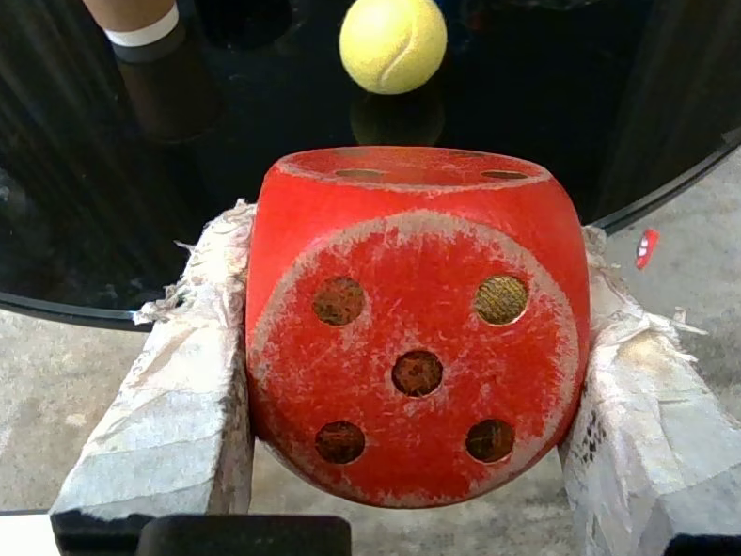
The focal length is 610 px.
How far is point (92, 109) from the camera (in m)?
0.42
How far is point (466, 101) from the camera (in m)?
0.39
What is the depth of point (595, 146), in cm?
35.8
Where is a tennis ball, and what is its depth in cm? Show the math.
Position in the image: (392, 31)
Opposite edges: (339, 39), (446, 39)
Span in the image = 446 - 339 = 107 px
True span ≈ 6.3 cm
Depth = focal length × true span / span in the image = 610 × 6.3 / 107 = 35.9 cm
